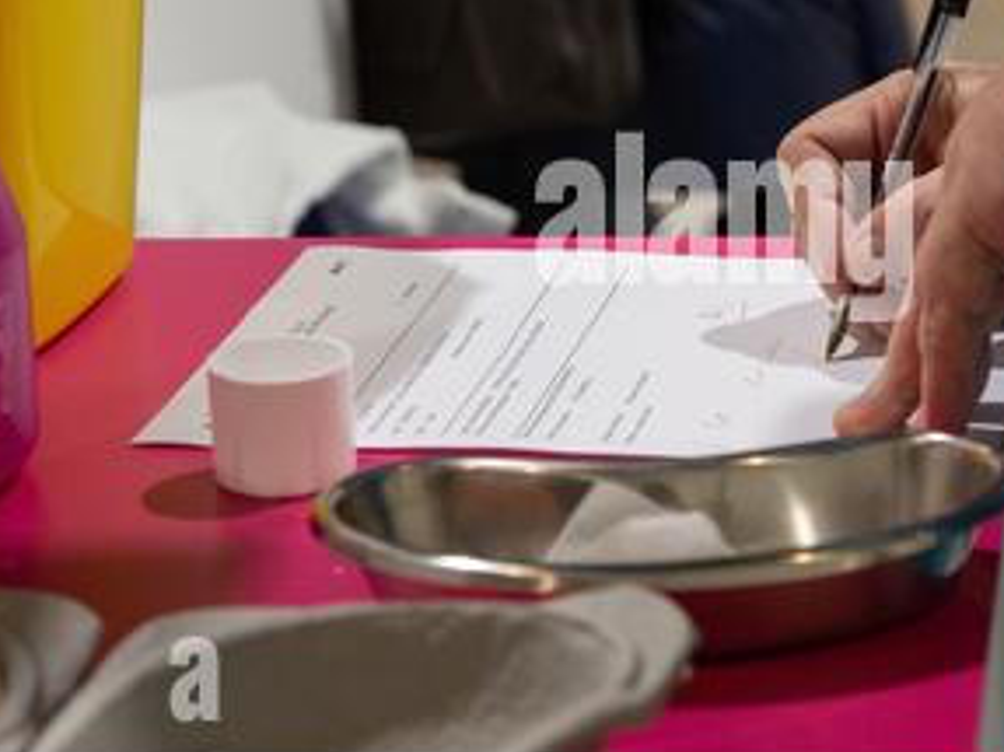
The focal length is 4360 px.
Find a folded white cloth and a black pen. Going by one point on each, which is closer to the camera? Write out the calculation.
Folded white cloth: at (288, 173), depth ≈ 189.2 cm
Black pen: at (928, 78), depth ≈ 141.8 cm
Depths: 141.8 < 189.2
Answer: black pen
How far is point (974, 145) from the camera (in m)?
1.28
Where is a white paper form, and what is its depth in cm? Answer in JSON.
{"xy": [606, 355], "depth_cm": 139.4}
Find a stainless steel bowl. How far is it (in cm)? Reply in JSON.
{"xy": [757, 505], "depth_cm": 121.6}
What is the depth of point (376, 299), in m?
1.45
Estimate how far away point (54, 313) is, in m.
1.42
